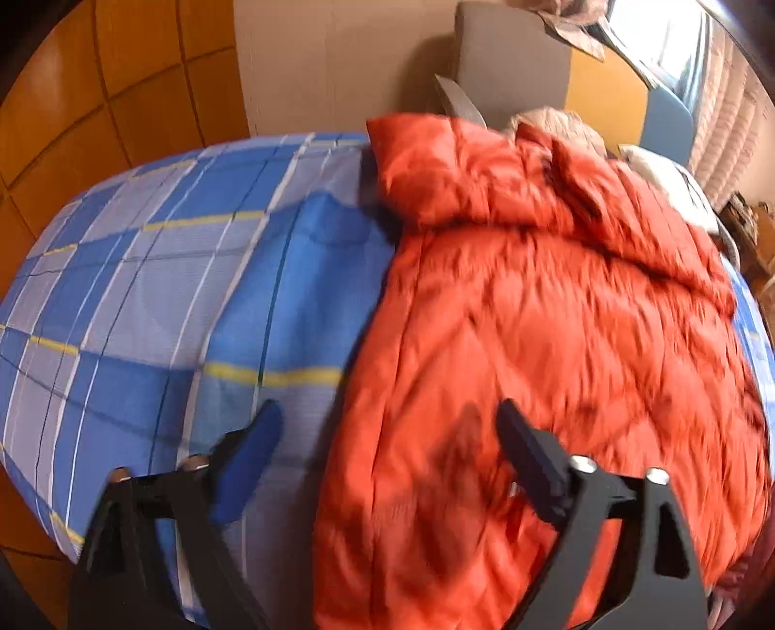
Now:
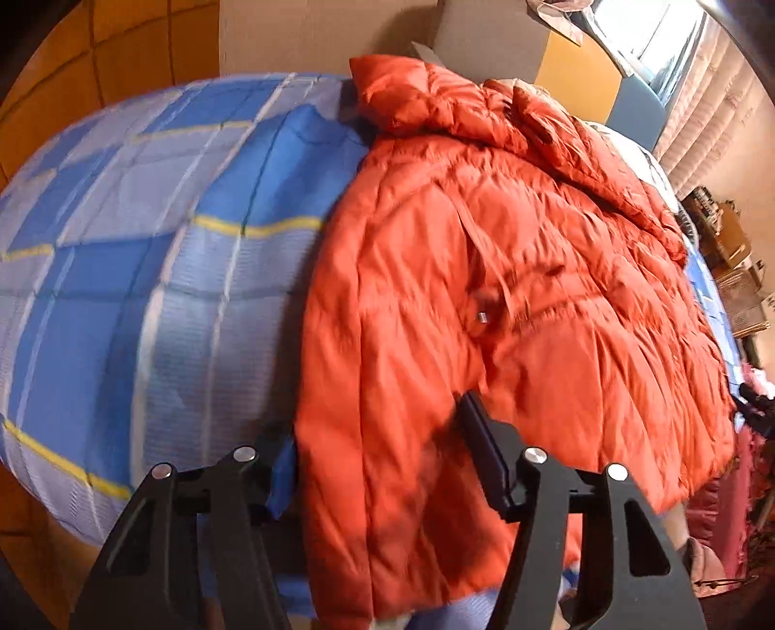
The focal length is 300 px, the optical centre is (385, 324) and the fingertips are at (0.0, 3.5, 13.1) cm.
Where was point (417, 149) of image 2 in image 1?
[449, 257]
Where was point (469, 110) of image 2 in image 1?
[506, 192]
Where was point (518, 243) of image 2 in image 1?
[560, 385]
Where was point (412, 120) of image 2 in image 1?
[440, 219]
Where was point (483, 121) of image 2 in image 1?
[523, 205]
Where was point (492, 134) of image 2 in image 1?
[534, 219]
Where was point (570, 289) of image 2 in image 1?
[612, 423]
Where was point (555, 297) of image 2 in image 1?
[595, 441]
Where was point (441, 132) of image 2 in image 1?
[476, 224]
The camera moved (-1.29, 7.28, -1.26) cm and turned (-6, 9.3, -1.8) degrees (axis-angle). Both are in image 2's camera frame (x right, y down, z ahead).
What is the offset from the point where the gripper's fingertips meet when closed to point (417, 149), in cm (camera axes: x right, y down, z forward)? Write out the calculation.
In image 1: (449, 257)
Lens distortion: too large to triangulate
Depth ≈ 20.3 cm
Right of the camera ≈ 2.5 cm
Down from the camera ≈ -13.6 cm
From the fingertips = (right, down, depth) - fingertips = (2.5, -13.6, 20.3) - (0.0, 3.5, 13.1) = (2.5, -17.1, 7.2) cm
Would closing now pinch that exact spot? no
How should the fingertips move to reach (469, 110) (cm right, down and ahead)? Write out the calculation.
In image 1: (506, 192)
Lens distortion: too large to triangulate
Depth ≈ 21.1 cm
Right of the camera ≈ 7.5 cm
Down from the camera ≈ -19.2 cm
From the fingertips = (right, down, depth) - fingertips = (7.5, -19.2, 21.1) - (0.0, 3.5, 13.1) = (7.5, -22.7, 8.0) cm
Would closing now pinch that exact spot? no
